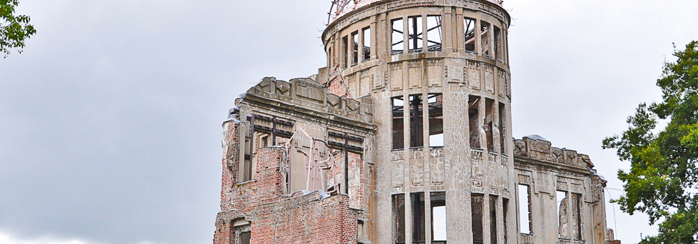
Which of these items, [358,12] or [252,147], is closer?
[252,147]

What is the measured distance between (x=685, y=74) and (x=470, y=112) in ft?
22.7

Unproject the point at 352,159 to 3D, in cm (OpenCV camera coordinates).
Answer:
(12, 119, 2909)

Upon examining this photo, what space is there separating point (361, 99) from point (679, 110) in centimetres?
978

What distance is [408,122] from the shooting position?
2884cm

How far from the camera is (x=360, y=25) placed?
3020cm

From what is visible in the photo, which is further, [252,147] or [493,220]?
[493,220]

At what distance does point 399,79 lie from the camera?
29.4m

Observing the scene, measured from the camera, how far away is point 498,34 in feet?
101

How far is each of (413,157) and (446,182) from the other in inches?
51.4

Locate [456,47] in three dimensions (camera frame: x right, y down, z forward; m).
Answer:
(3.44, -2.39, 29.41)

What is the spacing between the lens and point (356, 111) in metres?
28.9

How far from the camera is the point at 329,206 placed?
21.2 meters

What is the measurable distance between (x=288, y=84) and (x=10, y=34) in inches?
498

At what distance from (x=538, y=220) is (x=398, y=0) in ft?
31.8

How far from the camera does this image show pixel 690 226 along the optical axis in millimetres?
24583

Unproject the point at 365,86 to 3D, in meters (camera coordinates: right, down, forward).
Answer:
(0.53, -1.17, 30.00)

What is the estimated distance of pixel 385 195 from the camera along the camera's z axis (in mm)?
28538

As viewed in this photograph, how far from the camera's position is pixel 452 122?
94.3 feet

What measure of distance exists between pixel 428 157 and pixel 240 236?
7112 mm
